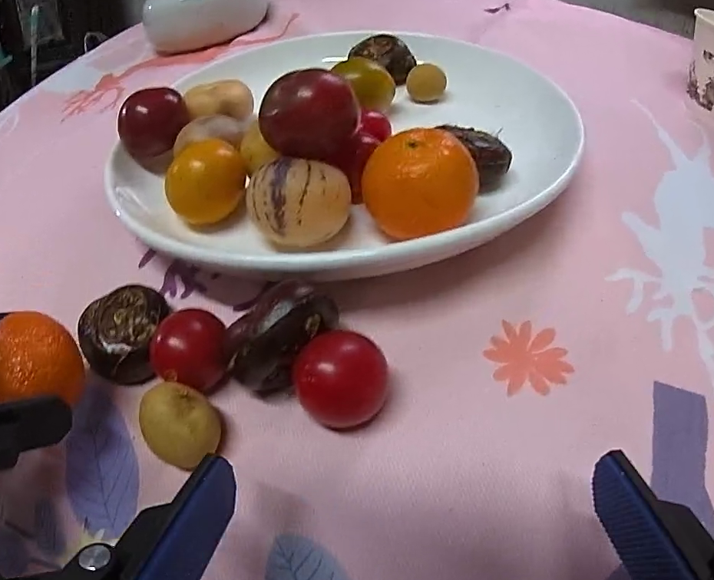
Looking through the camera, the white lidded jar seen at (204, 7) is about 39.6 cm away.
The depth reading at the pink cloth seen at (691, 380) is 14.6 cm.
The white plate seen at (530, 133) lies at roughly 24.6 cm from the camera.
